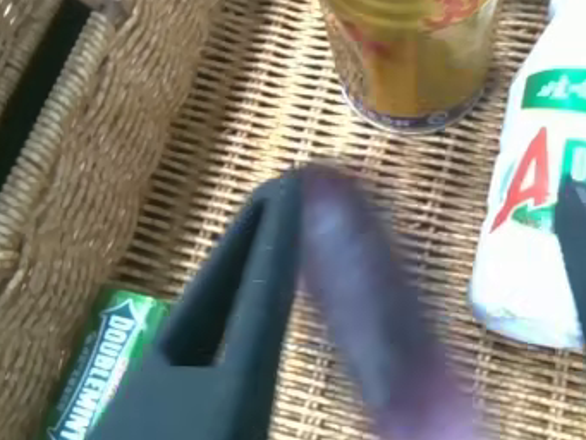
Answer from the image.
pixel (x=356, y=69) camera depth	0.202m
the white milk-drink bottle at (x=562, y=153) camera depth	0.170m
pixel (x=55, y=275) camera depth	0.192m
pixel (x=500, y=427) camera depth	0.192m
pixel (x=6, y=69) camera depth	0.266m
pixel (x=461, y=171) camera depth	0.225m
